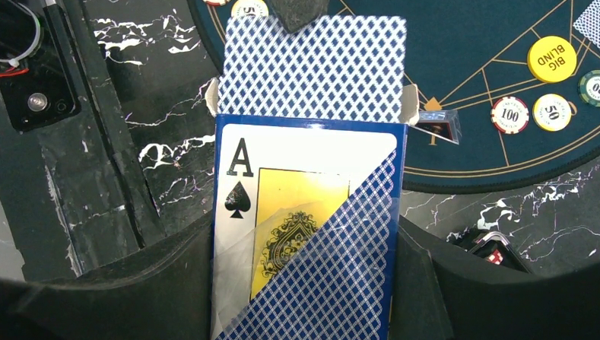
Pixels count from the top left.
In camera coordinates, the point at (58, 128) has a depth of 14.1 in.
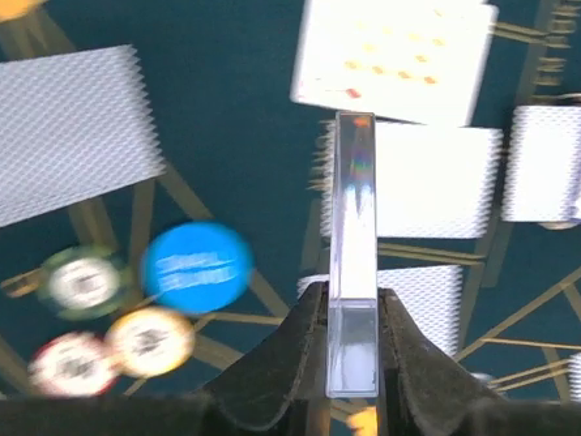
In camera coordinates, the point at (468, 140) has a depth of 11.6 in.
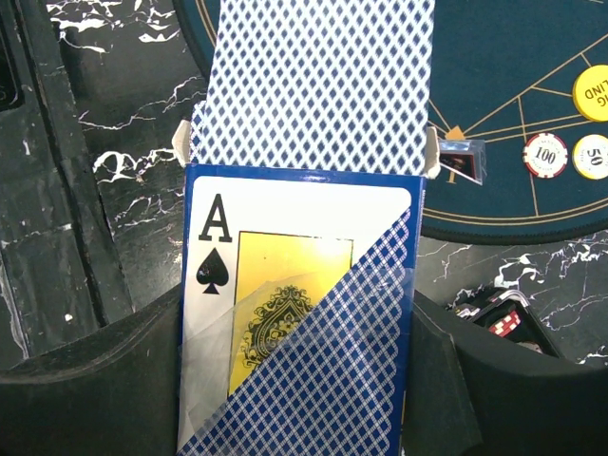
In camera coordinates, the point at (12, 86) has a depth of 13.8 in.
